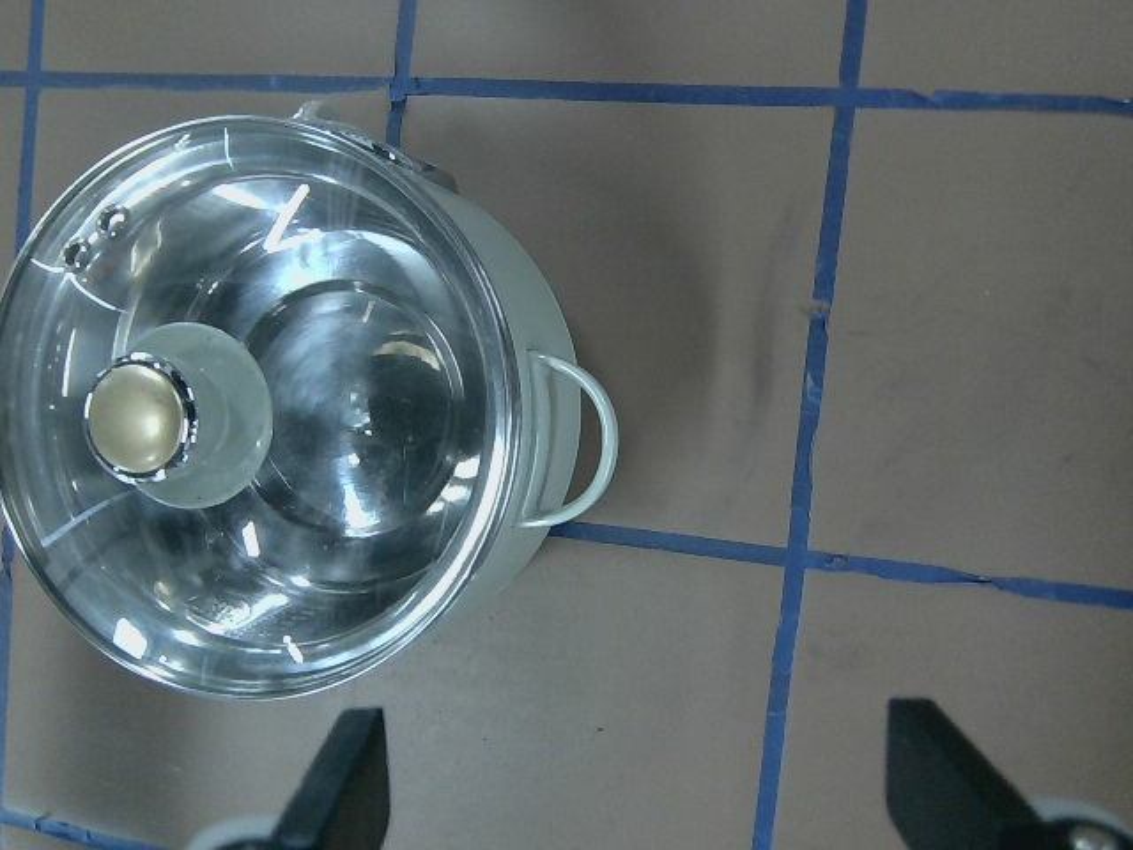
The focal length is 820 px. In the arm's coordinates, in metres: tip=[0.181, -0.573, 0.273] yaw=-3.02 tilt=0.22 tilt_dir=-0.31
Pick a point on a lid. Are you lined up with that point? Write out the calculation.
Lid: at (339, 461)
Going straight down, the gripper lands at: (702, 533)
Error right in the picture ≈ -0.186 m
Error up in the picture ≈ 0.042 m
Picture right, in the arm's axes = (cos(yaw), sin(yaw)) = (cos(-3.02), sin(-3.02)) = (-0.993, -0.121)
Picture up, in the arm's axes = (-sin(yaw), cos(yaw)) = (0.121, -0.993)
Move = error right * picture right + error up * picture up = -0.186 * (-0.993, -0.121) + 0.042 * (0.121, -0.993) = (0.190, -0.019) m
New position = tip + move = (0.181, -0.573) + (0.190, -0.019) = (0.371, -0.592) m
Distance to move = sqrt(0.190^2 + (-0.019)^2) = 0.191 m
Lined up (within 0.02 m)? 0.191 >= 0.02, so no
